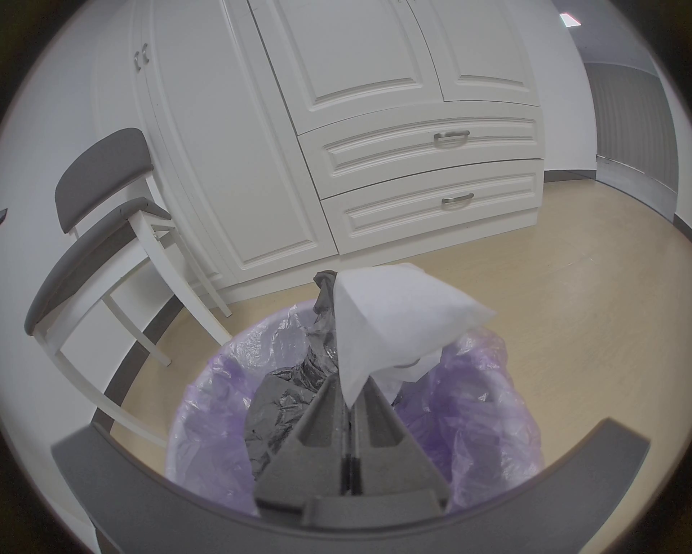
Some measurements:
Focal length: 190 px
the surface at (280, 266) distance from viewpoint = 24.3in
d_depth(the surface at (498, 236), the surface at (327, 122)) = 6.8in
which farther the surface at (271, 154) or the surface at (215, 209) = The surface at (215, 209)
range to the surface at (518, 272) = 15.8in
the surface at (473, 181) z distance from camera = 17.9in
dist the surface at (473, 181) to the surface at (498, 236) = 9.6in
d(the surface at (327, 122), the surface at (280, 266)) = 17.9in
